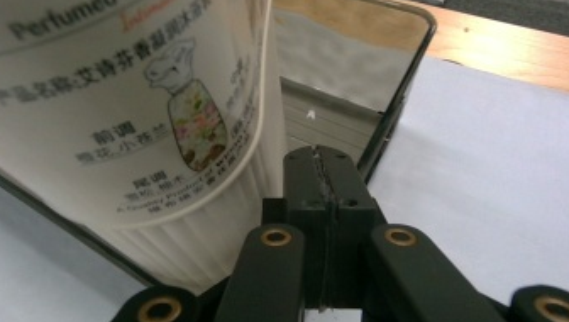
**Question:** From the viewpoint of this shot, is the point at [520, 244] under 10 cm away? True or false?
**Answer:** False

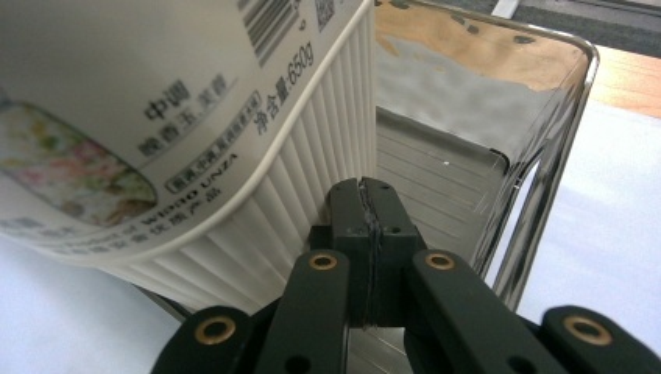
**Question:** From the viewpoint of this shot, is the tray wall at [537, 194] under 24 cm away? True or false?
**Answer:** True

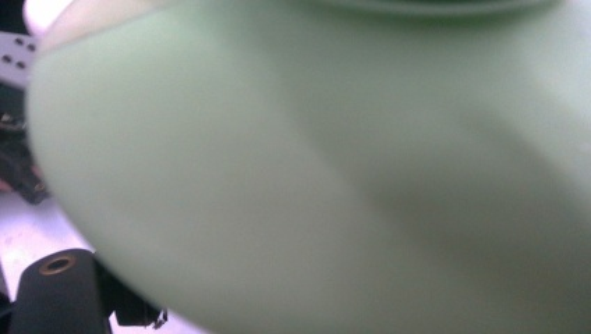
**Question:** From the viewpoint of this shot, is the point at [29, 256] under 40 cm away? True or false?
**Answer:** True

